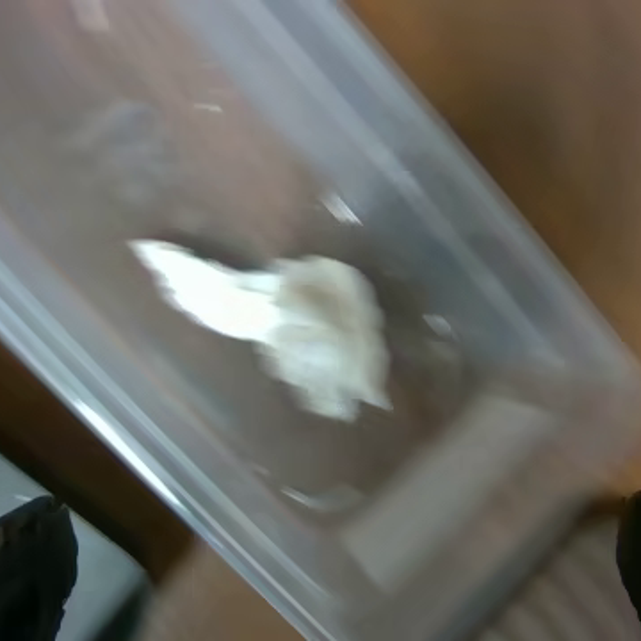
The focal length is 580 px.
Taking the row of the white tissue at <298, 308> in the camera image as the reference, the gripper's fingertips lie below it.
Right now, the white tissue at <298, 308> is 173 millimetres from the gripper tips.
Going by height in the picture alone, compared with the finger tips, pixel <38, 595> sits lower.
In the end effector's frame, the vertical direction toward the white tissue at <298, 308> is down.
